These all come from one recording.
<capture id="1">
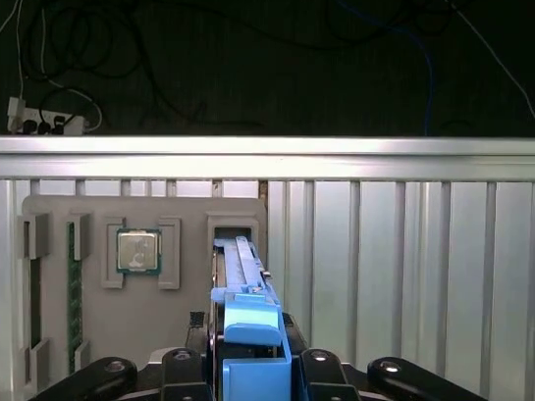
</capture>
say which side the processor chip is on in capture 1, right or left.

left

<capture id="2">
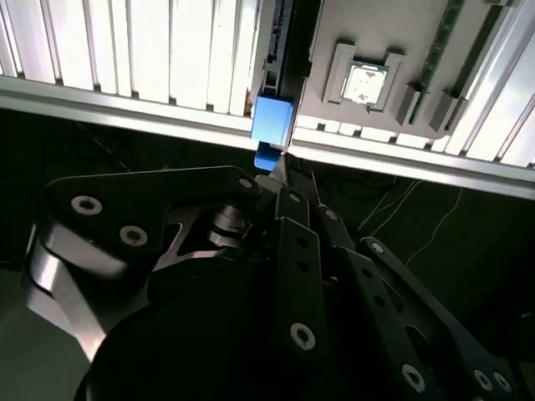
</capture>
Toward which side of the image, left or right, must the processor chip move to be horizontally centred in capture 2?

left

